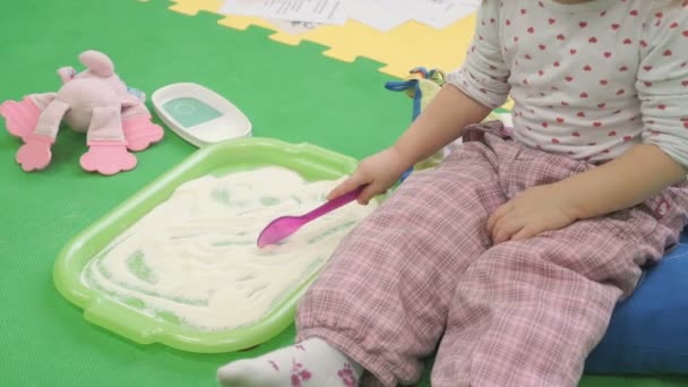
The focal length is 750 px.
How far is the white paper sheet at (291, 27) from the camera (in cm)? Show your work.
Edge pixels: (267, 20), (321, 24)
True size ~ 10.9 cm
Size in pixels = sqrt((321 - 267)**2 + (24 - 20)**2) = 54 px
Depth = focal length * true size / size in pixels = 750 * 10.9 / 54 = 151.4 cm
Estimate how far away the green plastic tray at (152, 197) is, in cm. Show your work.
Edge pixels: (52, 269), (318, 267)
True size ~ 32.4 cm
Size in pixels = sqrt((318 - 52)**2 + (269 - 267)**2) = 266 px
Depth = focal length * true size / size in pixels = 750 * 32.4 / 266 = 91.4 cm
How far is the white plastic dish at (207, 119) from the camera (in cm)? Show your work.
Edge pixels: (165, 85), (245, 137)
True size ~ 15.4 cm
Size in pixels = sqrt((245 - 165)**2 + (137 - 85)**2) = 95 px
Depth = focal length * true size / size in pixels = 750 * 15.4 / 95 = 121.6 cm
